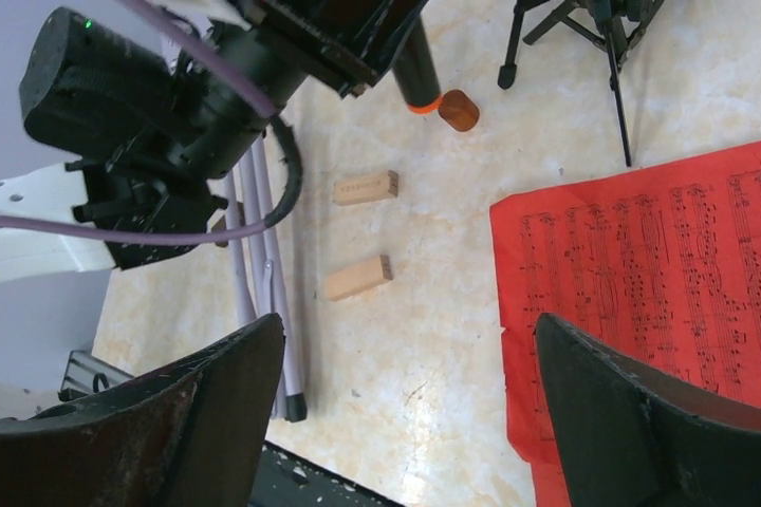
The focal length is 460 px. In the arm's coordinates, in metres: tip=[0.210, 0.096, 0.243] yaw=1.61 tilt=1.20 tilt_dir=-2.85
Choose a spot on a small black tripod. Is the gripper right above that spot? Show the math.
Small black tripod: at (616, 42)
Where the gripper would land: (580, 352)
Error right in the image ≈ 0.055 m
Error up in the image ≈ 0.216 m
Image right, in the arm's axes = (cos(yaw), sin(yaw)) = (cos(1.61), sin(1.61)) = (-0.039, 0.999)
Image up, in the arm's axes = (-sin(yaw), cos(yaw)) = (-0.999, -0.039)
Move = error right × image right + error up × image up = 0.055 × (-0.039, 0.999) + 0.216 × (-0.999, -0.039) = (-0.218, 0.047) m
New position = tip + move = (0.210, 0.096) + (-0.218, 0.047) = (-0.008, 0.143) m
Length of the move = √((-0.218)² + 0.047²) = 0.223 m
Lined up (within 0.02 m)? 0.223 ≥ 0.02, so no
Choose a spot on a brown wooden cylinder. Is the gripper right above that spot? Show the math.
Brown wooden cylinder: at (460, 113)
Where the gripper would land: (580, 352)
Error right in the image ≈ -0.082 m
Error up in the image ≈ 0.211 m
Image right, in the arm's axes = (cos(yaw), sin(yaw)) = (cos(1.61), sin(1.61)) = (-0.039, 0.999)
Image up, in the arm's axes = (-sin(yaw), cos(yaw)) = (-0.999, -0.039)
Move = error right × image right + error up × image up = -0.082 × (-0.039, 0.999) + 0.211 × (-0.999, -0.039) = (-0.208, -0.090) m
New position = tip + move = (0.210, 0.096) + (-0.208, -0.090) = (0.002, 0.006) m
Length of the move = √((-0.208)² + (-0.090)²) = 0.227 m
Lined up (within 0.02 m)? 0.227 ≥ 0.02, so no
